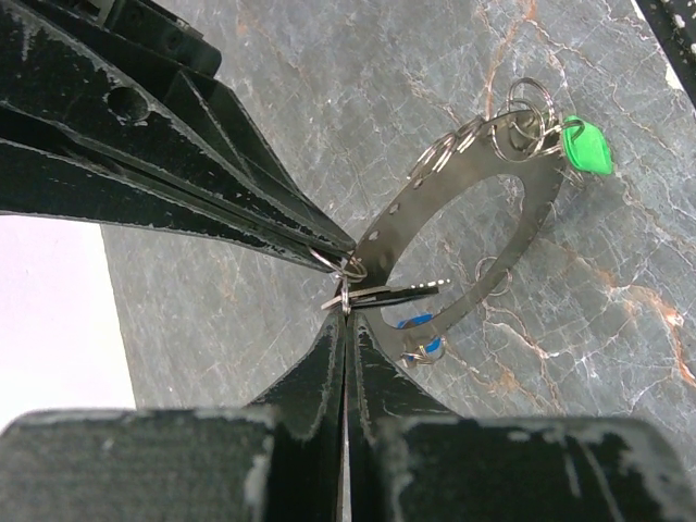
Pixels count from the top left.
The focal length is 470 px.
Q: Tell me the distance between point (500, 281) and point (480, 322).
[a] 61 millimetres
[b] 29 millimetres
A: [b]
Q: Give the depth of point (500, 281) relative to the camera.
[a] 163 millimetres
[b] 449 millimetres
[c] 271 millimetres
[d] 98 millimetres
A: [c]
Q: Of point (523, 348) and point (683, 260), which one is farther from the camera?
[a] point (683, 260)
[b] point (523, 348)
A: [b]
